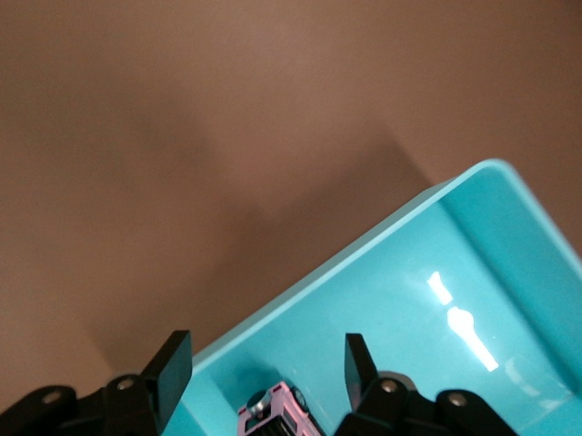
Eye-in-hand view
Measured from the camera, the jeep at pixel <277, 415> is 10.5 inches away.
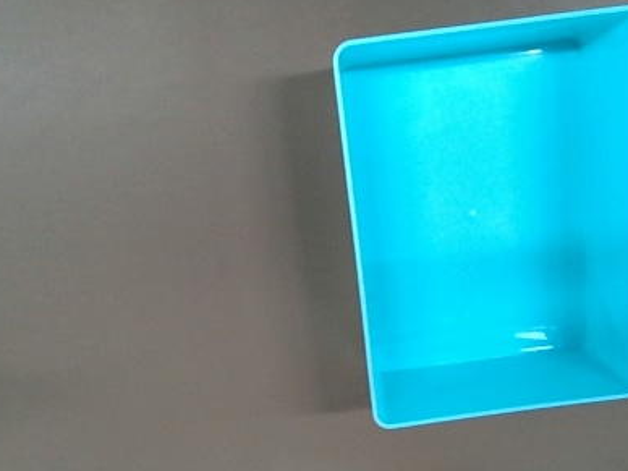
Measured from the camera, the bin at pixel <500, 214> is 23.7 inches away.
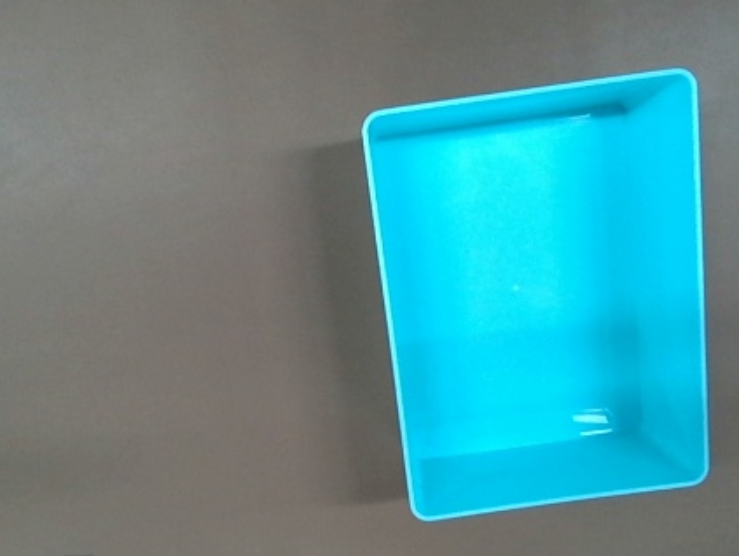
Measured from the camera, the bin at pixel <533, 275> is 24.2 inches away.
